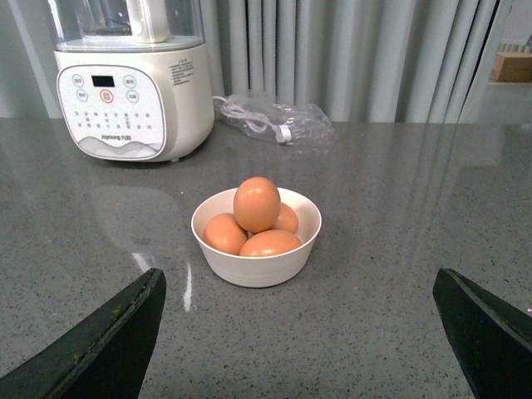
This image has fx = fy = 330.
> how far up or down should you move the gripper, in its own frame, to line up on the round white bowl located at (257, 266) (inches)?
Down: 4.2 inches.
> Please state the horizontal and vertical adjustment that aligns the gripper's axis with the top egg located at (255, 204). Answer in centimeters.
Left: 1.8 centimeters; down: 7.2 centimeters.
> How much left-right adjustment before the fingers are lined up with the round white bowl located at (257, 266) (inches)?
Left: 0.6 inches.
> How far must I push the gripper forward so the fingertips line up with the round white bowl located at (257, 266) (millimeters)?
129 millimeters.
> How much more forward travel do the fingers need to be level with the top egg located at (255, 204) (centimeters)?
16.8 centimeters.
